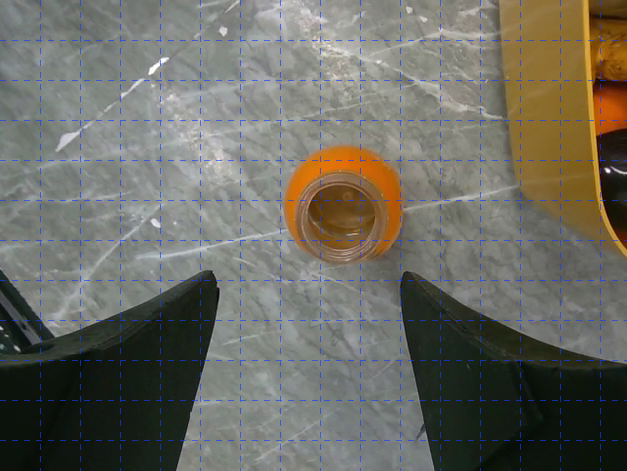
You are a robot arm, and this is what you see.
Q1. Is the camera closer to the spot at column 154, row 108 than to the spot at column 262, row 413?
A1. yep

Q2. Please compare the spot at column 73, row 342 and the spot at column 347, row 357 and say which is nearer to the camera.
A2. spot at column 73, row 342

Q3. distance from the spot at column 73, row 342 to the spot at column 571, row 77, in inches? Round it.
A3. 7

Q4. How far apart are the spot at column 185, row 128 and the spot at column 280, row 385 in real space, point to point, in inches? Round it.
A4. 8

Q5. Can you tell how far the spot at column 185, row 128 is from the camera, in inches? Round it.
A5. 11

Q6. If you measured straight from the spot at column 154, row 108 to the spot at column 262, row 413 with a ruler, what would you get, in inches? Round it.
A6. 10

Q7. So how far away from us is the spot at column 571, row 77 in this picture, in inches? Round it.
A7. 6

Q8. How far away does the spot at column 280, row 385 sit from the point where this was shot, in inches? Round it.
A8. 12

